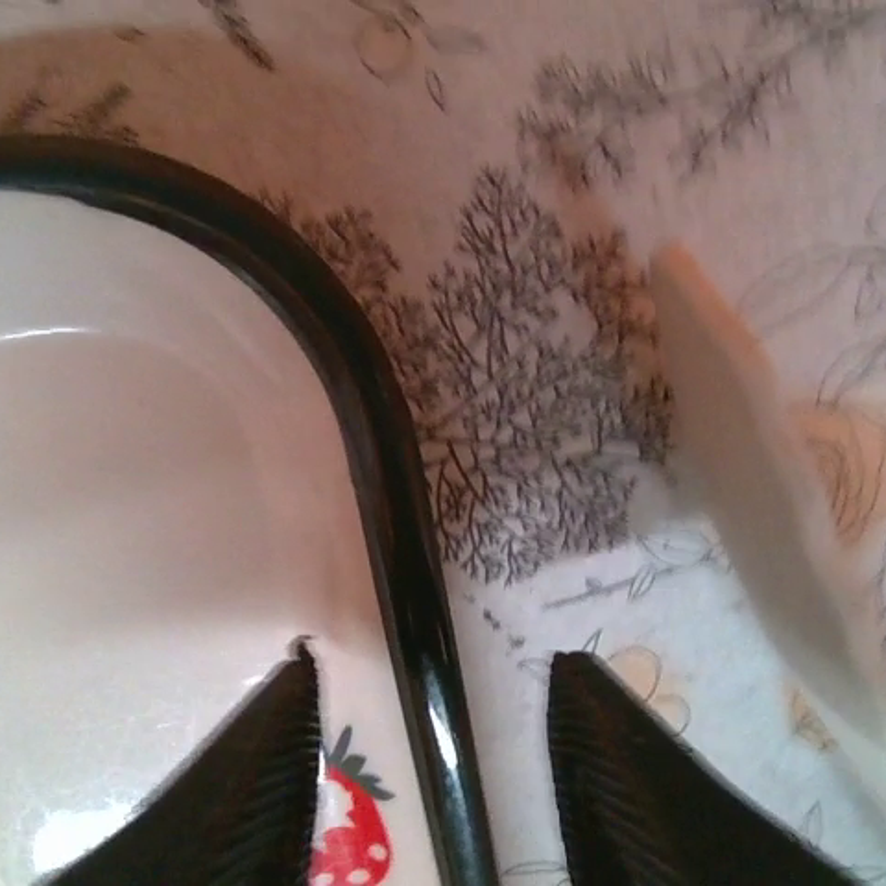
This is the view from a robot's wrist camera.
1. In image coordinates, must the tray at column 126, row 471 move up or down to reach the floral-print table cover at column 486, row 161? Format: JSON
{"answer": "up"}
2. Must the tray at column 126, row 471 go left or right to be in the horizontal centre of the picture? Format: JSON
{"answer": "right"}
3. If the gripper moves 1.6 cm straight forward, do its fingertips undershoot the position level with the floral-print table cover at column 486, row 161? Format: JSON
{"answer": true}
